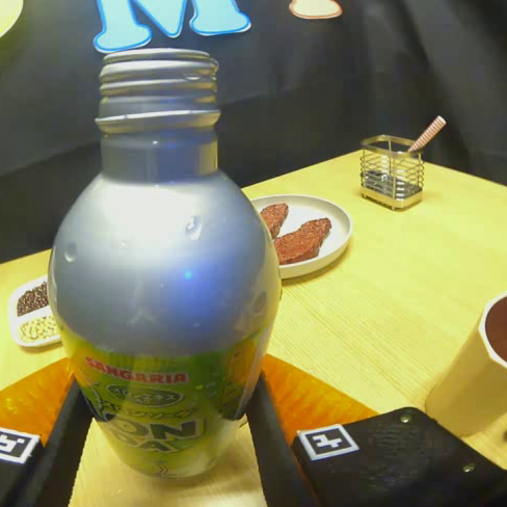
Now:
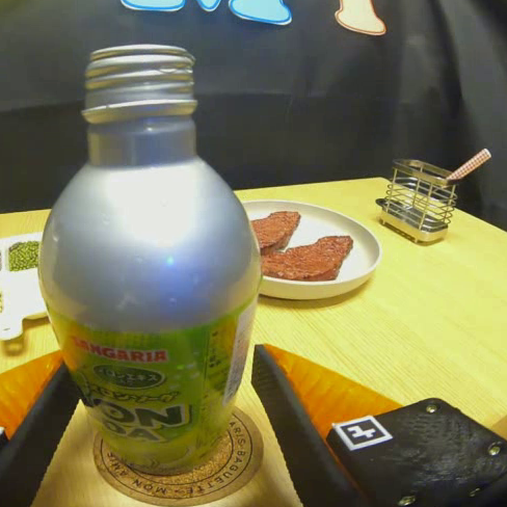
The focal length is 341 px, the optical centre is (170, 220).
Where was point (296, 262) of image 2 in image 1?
[282, 248]
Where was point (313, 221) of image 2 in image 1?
[298, 208]
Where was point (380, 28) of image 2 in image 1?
[336, 9]
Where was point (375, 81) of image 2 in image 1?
[343, 60]
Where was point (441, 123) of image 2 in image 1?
[416, 84]
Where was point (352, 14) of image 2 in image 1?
[306, 2]
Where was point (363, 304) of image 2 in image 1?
[340, 274]
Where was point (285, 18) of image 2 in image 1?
[244, 24]
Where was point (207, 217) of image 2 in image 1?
moved
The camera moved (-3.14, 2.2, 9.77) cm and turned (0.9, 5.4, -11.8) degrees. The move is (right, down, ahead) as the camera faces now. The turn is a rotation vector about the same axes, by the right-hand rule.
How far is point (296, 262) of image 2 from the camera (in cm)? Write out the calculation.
Match in image 1: (282, 248)
Lens distortion: too large to triangulate
Estimated depth ~ 29.8 cm
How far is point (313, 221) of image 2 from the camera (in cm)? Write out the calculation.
Match in image 1: (298, 208)
Lens distortion: too large to triangulate
Estimated depth ~ 38.8 cm
